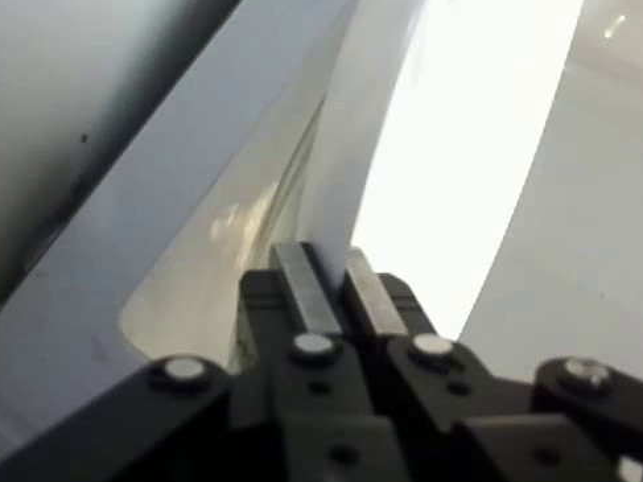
The nearer to the camera, of the spot at pixel x=137, y=141 and the spot at pixel x=559, y=201, is the spot at pixel x=137, y=141.
The range from the camera to the spot at pixel x=159, y=254 is 235 millimetres.
The distance of the spot at pixel x=351, y=7 from the spot at pixel x=159, y=254 is about 89 millimetres.
